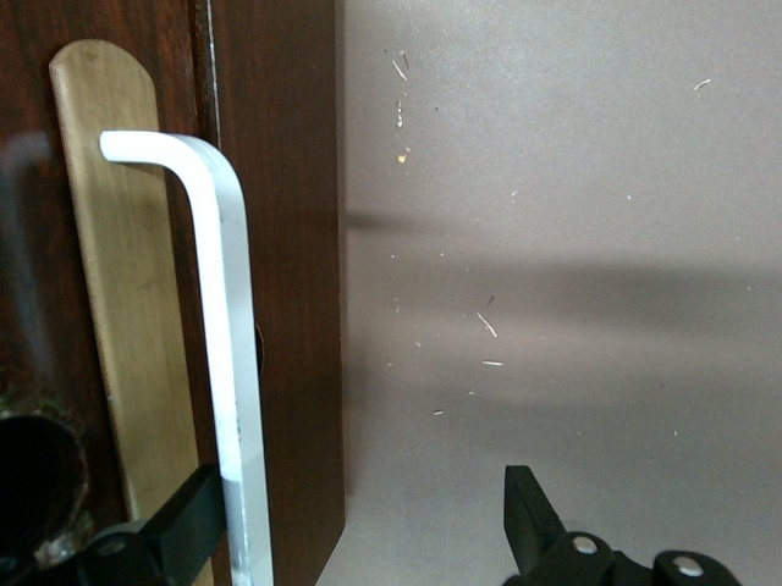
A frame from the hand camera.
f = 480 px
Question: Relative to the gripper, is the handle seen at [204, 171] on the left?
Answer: yes

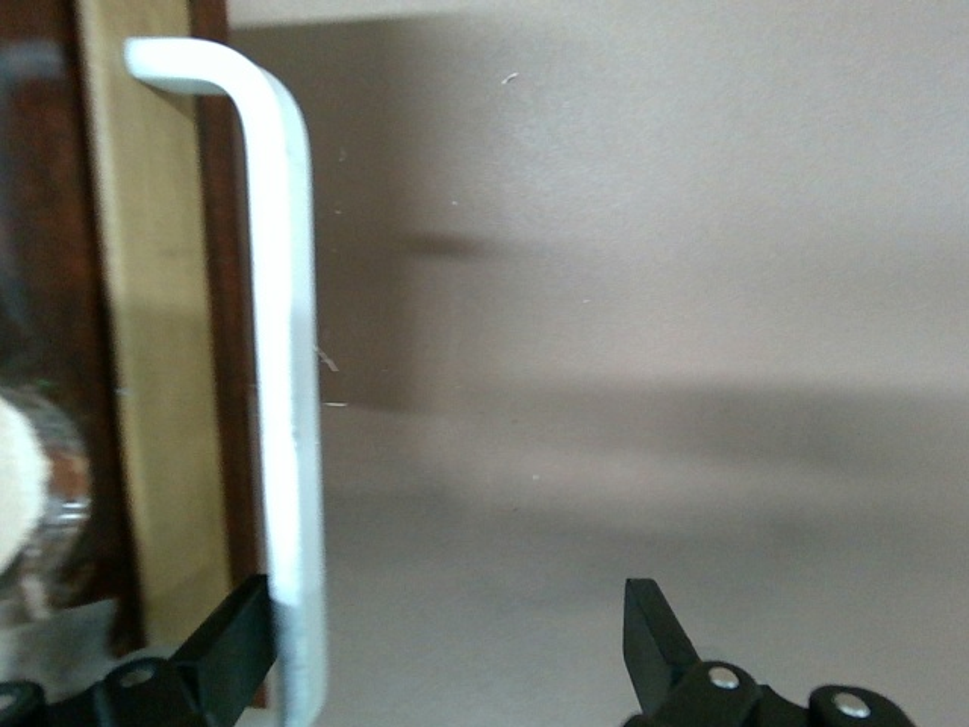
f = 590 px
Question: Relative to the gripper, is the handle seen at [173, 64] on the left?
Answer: yes

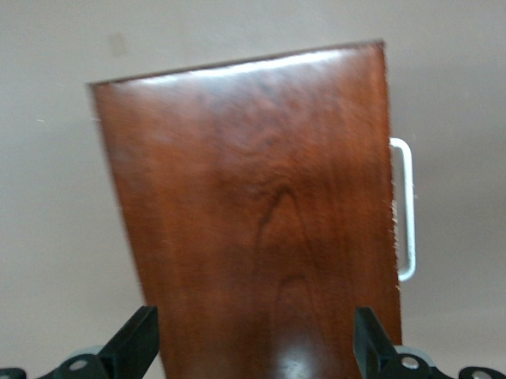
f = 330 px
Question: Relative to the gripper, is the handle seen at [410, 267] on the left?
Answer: no

